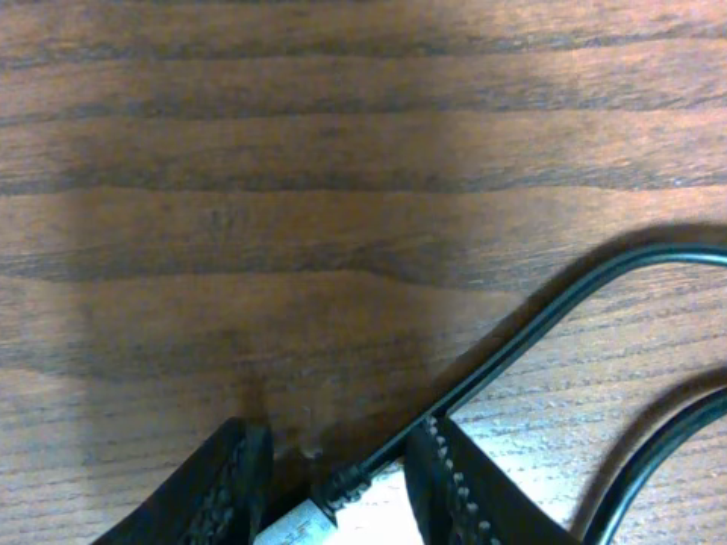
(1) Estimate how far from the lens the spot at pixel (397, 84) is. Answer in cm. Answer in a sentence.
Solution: Relative to the camera, the spot at pixel (397, 84) sits at a depth of 8.9 centimeters.
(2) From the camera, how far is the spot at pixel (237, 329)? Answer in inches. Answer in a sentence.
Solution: The spot at pixel (237, 329) sits 3.6 inches from the camera.
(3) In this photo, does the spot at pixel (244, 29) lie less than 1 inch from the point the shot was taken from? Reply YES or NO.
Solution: NO
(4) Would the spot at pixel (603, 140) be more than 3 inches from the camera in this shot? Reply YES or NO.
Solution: YES
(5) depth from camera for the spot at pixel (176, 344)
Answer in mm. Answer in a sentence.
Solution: Along the camera's viewing axis, the spot at pixel (176, 344) is 92 millimeters out.
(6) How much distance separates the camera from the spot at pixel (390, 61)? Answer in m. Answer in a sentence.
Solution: Along the camera's viewing axis, the spot at pixel (390, 61) is 0.088 meters out.
